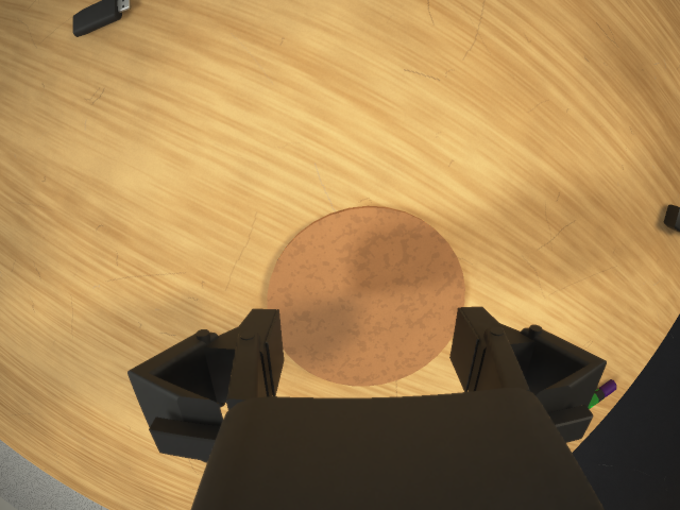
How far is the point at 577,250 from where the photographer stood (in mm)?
174

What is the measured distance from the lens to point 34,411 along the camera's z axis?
8.30 inches

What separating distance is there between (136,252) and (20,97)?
0.416 feet

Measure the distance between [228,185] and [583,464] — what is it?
63.0 cm

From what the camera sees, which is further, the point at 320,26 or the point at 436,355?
the point at 436,355

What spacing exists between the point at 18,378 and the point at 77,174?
20.3cm

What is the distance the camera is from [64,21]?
0.122 metres

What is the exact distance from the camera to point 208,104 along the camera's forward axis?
14.5 cm

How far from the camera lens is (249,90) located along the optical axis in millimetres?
144

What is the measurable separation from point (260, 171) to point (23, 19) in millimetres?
190

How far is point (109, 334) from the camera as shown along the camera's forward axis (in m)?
0.183

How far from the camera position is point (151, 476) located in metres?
0.231

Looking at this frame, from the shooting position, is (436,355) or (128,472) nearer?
(436,355)

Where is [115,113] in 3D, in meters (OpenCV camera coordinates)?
(-0.113, -0.071, 0.143)

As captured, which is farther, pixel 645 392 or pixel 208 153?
pixel 645 392

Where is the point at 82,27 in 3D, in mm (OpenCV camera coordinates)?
(-131, -116, 119)

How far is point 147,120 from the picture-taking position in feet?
0.478
